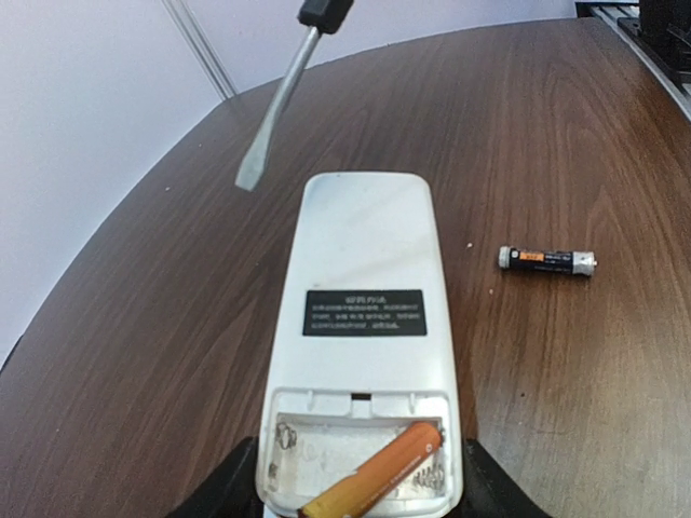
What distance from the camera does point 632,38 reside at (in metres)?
0.256

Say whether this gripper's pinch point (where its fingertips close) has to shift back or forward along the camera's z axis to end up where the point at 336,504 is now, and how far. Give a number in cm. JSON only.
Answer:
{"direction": "back", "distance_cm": 2.4}

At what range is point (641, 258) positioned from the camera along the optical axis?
0.414 feet

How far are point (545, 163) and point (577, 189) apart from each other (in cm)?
3.1

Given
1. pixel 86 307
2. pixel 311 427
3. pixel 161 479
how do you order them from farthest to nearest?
pixel 86 307, pixel 161 479, pixel 311 427

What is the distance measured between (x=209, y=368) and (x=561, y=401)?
16.8 cm

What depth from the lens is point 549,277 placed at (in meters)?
0.141

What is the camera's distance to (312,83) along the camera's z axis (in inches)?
19.07

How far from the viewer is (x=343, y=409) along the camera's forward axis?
0.301 feet

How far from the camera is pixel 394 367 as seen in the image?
0.320 ft

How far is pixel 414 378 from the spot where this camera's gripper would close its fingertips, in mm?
28

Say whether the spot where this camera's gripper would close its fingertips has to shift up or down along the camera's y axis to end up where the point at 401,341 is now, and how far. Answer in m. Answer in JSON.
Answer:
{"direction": "up", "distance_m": 0.032}

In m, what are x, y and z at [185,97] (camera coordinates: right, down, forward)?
(-0.343, -0.349, 0.626)

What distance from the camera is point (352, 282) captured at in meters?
0.116

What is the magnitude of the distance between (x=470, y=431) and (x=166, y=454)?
147 mm

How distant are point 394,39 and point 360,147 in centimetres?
36.6

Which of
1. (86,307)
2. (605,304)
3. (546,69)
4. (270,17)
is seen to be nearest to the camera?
(605,304)

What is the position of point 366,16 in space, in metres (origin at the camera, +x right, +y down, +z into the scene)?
(0.020, -0.420, 0.503)

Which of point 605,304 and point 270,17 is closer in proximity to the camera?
point 605,304

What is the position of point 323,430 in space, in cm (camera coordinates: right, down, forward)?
(-0.8, 4.3, 9.2)

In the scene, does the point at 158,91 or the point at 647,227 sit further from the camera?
the point at 158,91

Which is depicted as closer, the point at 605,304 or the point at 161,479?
the point at 605,304

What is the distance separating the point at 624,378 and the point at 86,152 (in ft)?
2.265

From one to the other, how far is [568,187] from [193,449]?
234 millimetres

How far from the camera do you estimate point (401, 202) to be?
141mm

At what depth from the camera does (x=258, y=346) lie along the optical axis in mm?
180

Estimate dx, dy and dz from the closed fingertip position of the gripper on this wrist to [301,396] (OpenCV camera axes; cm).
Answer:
(-1.5, -1.9, 0.1)
